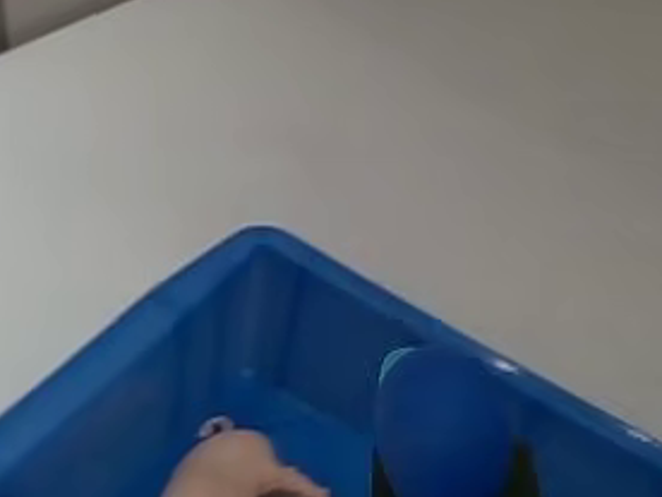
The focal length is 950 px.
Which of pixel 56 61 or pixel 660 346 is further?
pixel 56 61

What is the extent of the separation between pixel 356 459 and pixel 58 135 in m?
0.22

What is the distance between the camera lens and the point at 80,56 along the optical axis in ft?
1.69

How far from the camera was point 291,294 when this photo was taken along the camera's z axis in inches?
13.29

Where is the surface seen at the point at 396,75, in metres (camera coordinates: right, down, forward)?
(0.039, -0.103, 0.555)

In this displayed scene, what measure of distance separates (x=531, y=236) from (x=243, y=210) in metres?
0.14

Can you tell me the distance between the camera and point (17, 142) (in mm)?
456

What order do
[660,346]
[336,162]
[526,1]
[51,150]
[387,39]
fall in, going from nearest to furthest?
[660,346] → [51,150] → [336,162] → [387,39] → [526,1]

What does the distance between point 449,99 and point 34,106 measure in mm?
227

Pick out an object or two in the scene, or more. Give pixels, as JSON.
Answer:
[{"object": "blue doll", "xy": [444, 433]}]

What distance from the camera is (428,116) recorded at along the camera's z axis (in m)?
0.53

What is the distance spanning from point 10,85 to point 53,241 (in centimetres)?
11.6

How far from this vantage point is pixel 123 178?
450 millimetres

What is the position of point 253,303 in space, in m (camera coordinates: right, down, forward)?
(-0.027, 0.019, 0.344)

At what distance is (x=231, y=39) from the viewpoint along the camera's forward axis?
55.2 centimetres

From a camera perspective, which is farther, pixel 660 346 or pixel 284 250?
pixel 660 346

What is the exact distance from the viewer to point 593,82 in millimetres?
583

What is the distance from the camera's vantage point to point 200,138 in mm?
480
